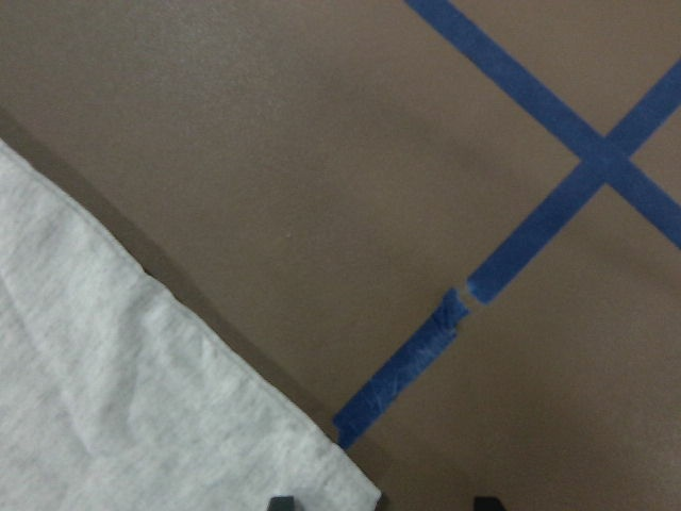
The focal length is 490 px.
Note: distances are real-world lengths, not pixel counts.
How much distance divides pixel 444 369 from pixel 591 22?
0.401 feet

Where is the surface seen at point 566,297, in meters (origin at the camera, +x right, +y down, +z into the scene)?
(0.070, 0.014, 0.154)

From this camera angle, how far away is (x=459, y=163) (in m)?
0.160

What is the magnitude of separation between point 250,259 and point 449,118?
0.080m

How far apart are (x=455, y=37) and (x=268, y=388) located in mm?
130

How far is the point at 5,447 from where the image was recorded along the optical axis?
0.529ft

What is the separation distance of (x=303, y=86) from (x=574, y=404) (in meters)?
0.133

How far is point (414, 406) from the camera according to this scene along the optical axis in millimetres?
155

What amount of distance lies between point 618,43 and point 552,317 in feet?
0.300

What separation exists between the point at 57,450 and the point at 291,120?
0.435 ft

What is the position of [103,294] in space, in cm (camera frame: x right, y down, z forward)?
(-7.8, 1.3, 16.1)

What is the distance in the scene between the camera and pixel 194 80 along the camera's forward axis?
16.9cm

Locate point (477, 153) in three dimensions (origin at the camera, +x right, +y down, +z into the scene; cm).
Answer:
(4.4, -3.2, 15.9)

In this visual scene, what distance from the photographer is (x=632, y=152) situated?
0.510ft

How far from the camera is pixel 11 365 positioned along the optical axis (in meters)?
0.163

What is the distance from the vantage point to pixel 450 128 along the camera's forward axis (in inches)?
6.33

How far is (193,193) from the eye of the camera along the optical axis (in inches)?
6.54

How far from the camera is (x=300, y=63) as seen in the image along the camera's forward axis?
16.7 cm
